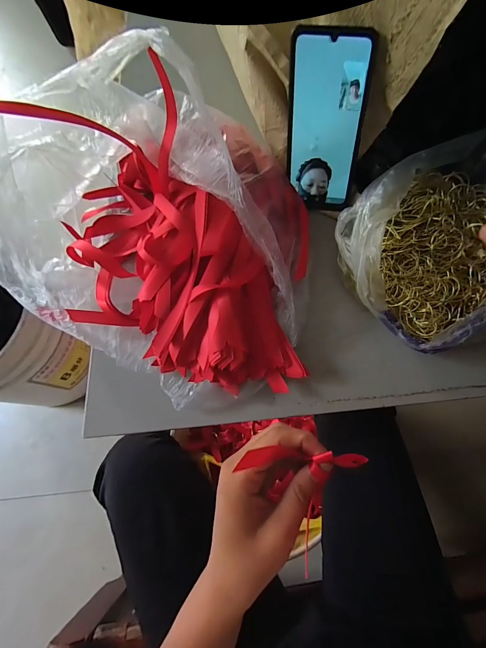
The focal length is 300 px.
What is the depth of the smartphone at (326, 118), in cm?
33.6
